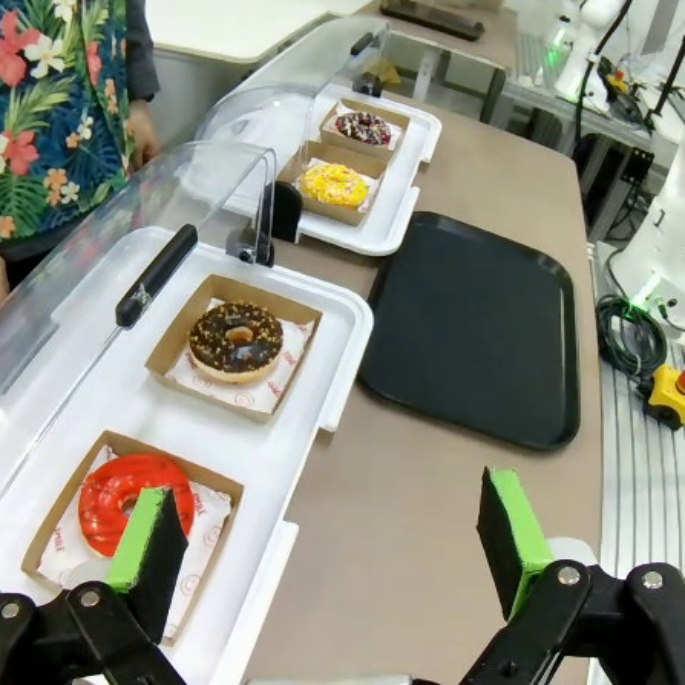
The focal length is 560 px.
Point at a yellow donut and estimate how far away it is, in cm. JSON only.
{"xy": [327, 183], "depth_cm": 73.6}
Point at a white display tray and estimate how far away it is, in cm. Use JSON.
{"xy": [259, 454], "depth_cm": 48.4}
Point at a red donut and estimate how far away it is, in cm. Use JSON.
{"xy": [109, 492], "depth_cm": 40.2}
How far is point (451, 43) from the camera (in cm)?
145.0
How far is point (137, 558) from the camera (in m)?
0.109
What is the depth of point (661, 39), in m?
1.935
